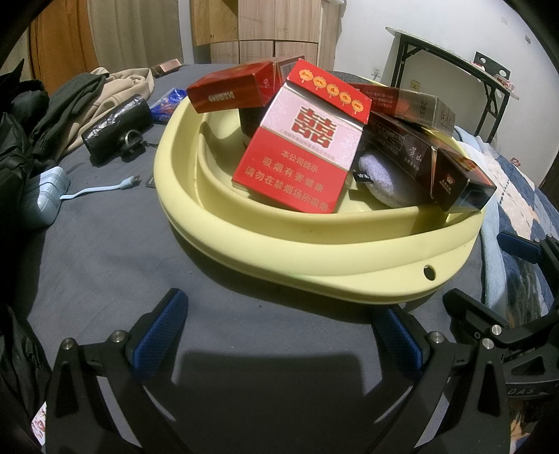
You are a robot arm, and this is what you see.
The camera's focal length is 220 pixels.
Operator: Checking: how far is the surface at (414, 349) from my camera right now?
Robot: Approximately 60 millimetres
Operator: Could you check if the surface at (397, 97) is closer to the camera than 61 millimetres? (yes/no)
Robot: No
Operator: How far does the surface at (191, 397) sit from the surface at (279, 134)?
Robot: Approximately 140 millimetres
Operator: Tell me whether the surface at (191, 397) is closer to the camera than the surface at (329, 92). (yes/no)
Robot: Yes
